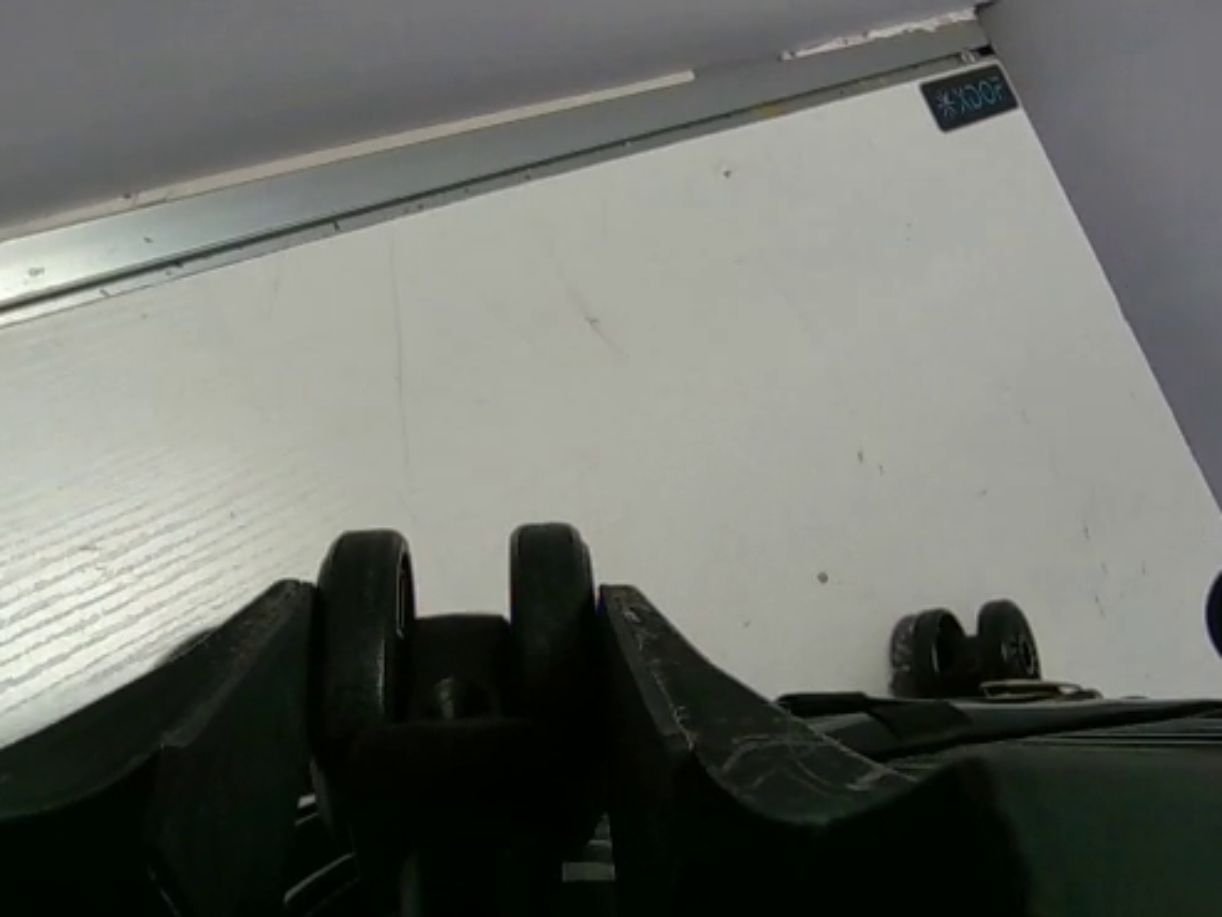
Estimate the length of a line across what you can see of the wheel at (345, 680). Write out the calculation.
Actual size: about 1.1 cm
Opposite edges: (313, 678), (400, 685)
Size in pixels = sqrt((400 - 313)^2 + (685 - 678)^2) = 87 px
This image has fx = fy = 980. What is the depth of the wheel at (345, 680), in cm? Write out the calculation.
Depth = focal length * actual size / size in pixels = 980 * 1.1 / 87 = 12.4 cm
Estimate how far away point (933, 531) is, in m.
0.497
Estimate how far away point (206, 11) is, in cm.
26.3
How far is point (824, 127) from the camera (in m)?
0.531
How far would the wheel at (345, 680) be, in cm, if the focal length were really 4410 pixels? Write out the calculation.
Depth = focal length * actual size / size in pixels = 4410 * 1.1 / 87 = 55.8 cm
